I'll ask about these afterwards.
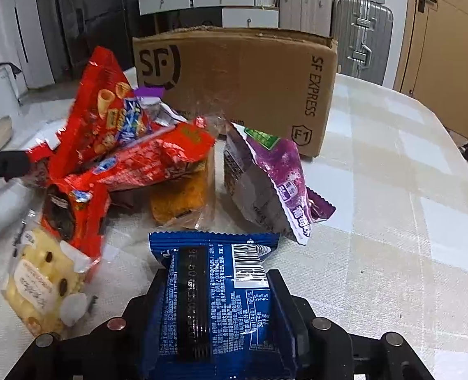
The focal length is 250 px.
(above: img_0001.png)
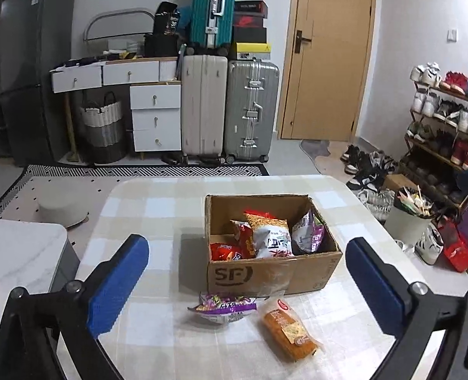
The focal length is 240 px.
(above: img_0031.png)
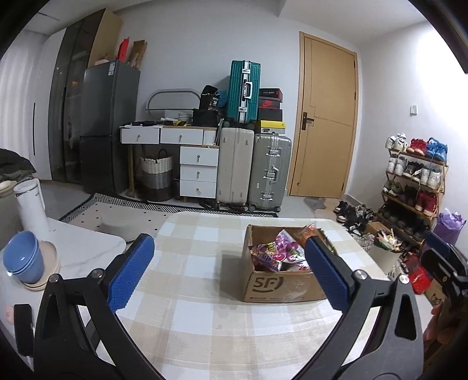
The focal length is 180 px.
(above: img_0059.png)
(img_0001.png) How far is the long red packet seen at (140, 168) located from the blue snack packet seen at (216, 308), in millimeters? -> Around 84 millimetres, point to point.
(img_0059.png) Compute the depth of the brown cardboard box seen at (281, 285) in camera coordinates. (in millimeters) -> Estimated at 327 millimetres.
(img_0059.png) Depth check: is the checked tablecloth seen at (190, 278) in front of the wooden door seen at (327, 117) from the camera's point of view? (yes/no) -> Yes.
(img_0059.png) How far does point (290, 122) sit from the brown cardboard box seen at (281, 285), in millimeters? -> That's roughly 2221 millimetres.
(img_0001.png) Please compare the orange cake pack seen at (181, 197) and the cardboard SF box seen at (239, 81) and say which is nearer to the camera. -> the orange cake pack
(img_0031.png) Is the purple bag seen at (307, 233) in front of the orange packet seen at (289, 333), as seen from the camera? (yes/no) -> No.
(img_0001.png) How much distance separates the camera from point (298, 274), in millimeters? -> Depth: 145 millimetres.
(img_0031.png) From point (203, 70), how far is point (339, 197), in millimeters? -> That's roughly 1213 millimetres.
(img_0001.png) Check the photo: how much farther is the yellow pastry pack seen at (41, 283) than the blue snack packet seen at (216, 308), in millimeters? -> Looks like 21 millimetres.
